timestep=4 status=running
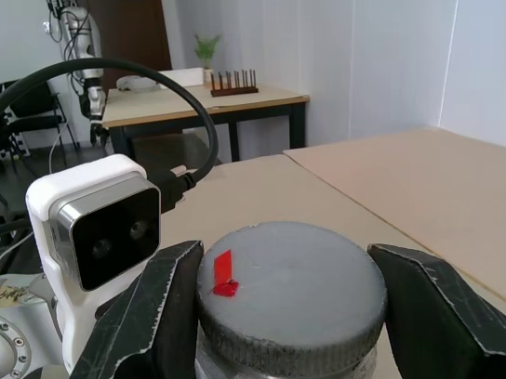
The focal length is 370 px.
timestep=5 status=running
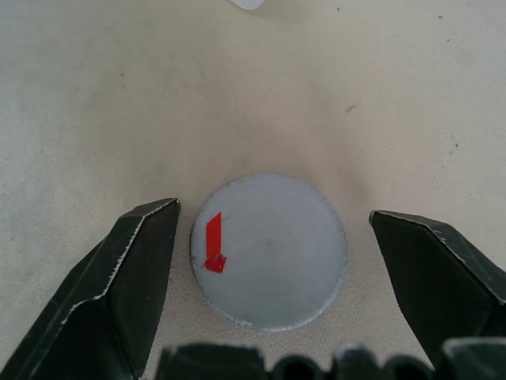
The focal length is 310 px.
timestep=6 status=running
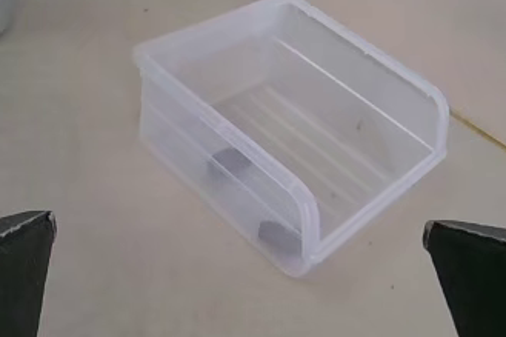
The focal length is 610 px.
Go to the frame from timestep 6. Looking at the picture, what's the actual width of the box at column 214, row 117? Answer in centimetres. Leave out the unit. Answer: 11.0
